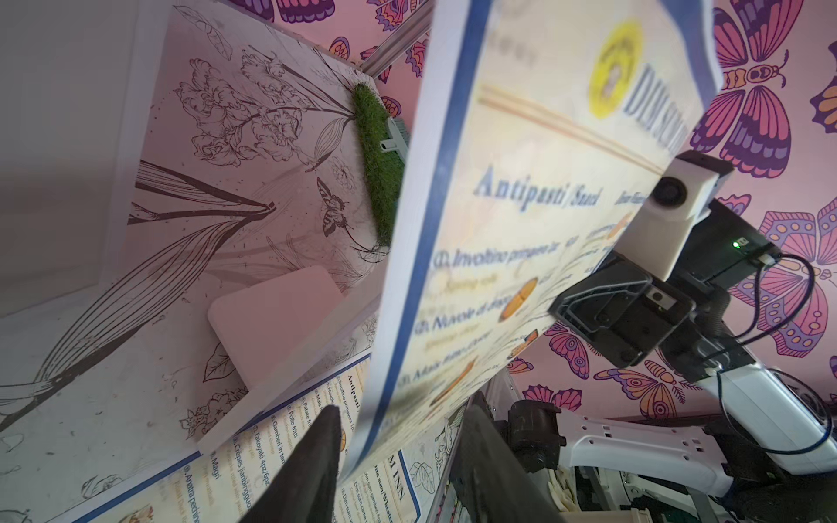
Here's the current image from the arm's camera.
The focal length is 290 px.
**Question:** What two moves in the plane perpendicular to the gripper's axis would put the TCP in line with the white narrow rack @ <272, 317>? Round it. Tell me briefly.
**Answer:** Move the gripper 13 cm left and 10 cm down.

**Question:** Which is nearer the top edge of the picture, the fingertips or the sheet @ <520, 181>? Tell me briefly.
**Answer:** The sheet @ <520, 181> is nearer the top of the picture than the fingertips.

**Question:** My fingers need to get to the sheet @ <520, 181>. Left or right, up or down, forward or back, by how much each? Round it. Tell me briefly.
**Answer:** It's 2 cm right, 7 cm up and 0 cm back.

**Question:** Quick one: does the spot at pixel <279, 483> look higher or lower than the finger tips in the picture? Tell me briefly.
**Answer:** In the picture, the spot at pixel <279, 483> appears lower than the finger tips.

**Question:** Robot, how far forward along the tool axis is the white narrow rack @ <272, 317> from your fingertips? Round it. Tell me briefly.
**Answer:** Approx. 18 cm.

